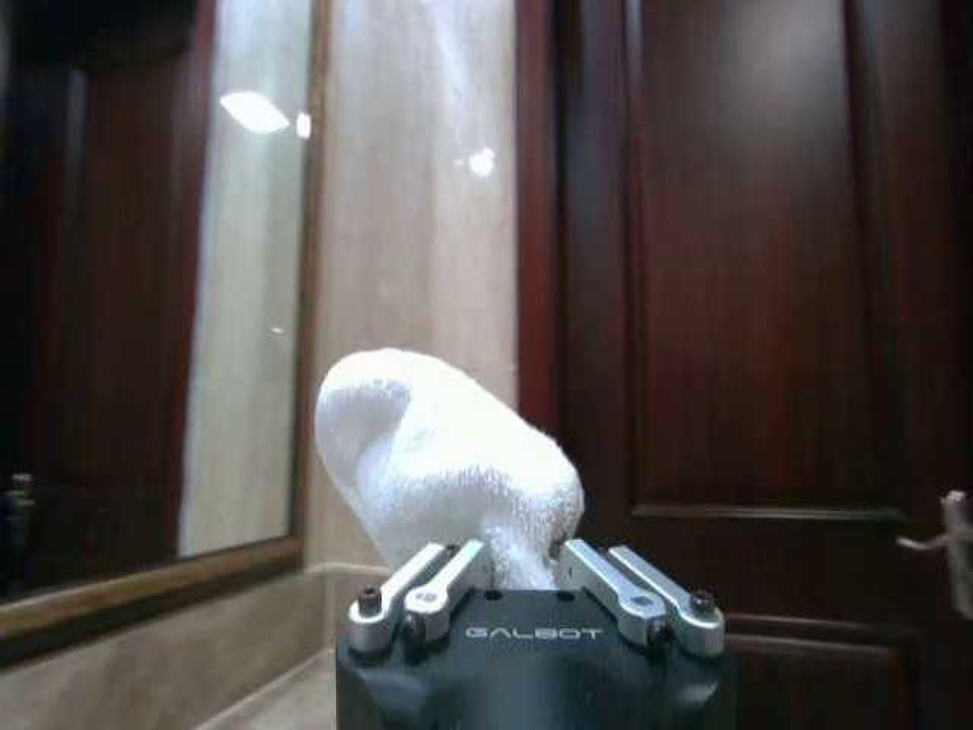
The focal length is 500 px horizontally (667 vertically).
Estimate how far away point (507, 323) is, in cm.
91.8
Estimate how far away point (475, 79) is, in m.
0.994
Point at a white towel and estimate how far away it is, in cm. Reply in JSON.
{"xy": [431, 460], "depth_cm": 19.5}
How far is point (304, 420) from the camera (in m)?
0.845
